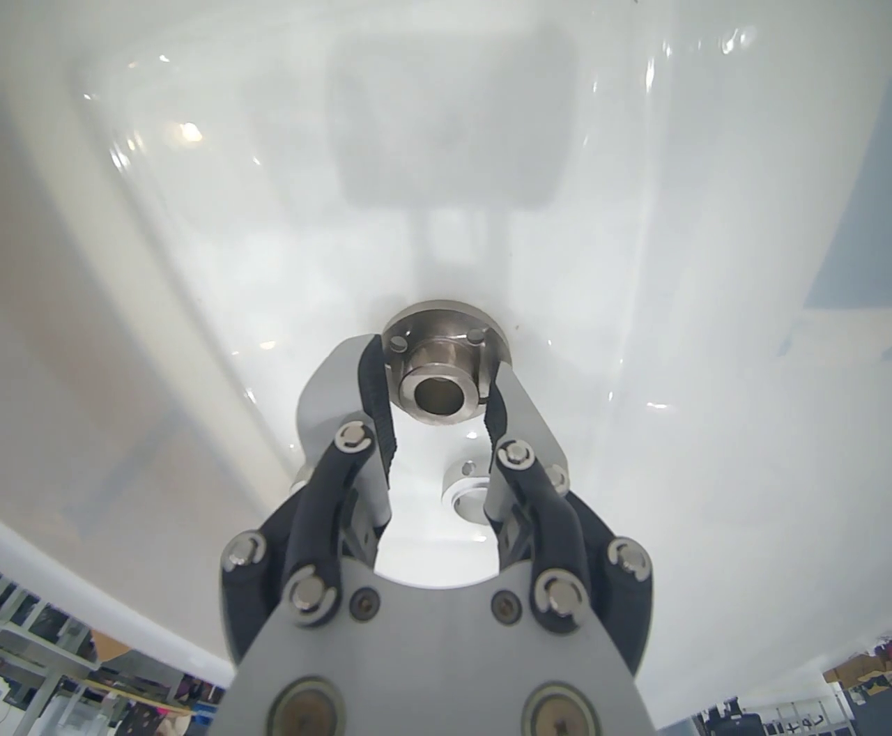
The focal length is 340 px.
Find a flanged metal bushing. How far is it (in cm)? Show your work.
Location: (446, 347)
Opposite edges: (438, 300), (457, 422)
Span in pixels = sqrt((457 - 438)^2 + (422 - 300)^2) = 123 px
Physical span ≈ 4.7 cm
Depth = focal length * physical span / span in pixels = 340 * 4.7 / 123 = 13.0 cm
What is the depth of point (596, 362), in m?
0.137
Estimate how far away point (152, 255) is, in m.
0.126
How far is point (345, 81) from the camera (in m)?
0.090
